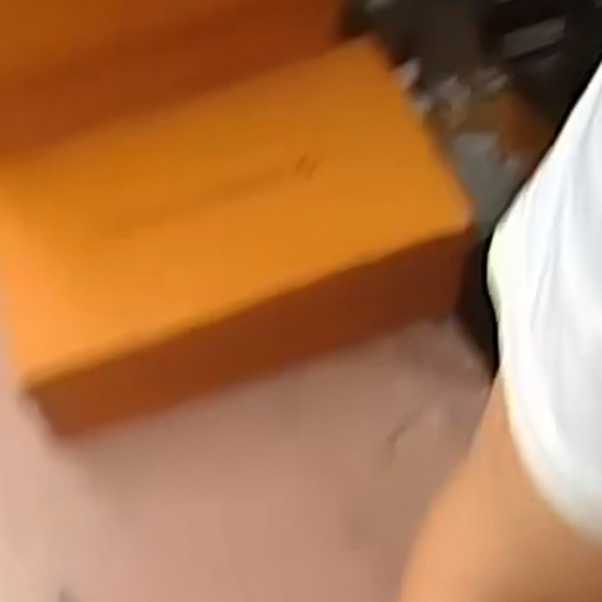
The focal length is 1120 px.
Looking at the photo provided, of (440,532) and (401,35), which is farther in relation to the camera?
(401,35)

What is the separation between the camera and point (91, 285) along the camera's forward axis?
2.184 feet

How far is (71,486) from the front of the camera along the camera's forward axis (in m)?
0.689

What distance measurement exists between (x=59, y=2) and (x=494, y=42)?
1.027m

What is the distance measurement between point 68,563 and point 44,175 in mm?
235

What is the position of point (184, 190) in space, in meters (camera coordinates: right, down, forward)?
(-0.072, -0.069, 0.699)

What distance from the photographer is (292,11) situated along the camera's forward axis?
697 millimetres

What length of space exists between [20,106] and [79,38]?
5.8 cm

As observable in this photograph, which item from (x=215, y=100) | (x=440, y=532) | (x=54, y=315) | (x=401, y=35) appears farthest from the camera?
(x=401, y=35)

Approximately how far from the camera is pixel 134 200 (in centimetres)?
69.4

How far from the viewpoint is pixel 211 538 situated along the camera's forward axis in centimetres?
68.6

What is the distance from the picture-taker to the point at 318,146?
715mm

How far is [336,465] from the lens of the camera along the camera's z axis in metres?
0.705

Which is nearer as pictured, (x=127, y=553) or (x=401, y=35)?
(x=127, y=553)

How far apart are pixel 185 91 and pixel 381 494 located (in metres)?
0.283

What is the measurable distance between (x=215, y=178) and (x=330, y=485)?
0.673 ft

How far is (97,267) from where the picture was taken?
671 mm

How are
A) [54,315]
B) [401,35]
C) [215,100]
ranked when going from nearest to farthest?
1. [54,315]
2. [215,100]
3. [401,35]

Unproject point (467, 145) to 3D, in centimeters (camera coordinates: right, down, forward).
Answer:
(18.3, -17.2, 122.5)

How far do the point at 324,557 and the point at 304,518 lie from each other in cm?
2.7

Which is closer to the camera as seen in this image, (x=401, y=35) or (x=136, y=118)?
(x=136, y=118)

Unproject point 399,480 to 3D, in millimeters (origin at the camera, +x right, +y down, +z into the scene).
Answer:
(62, 113, 696)

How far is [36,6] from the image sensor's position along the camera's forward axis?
625mm
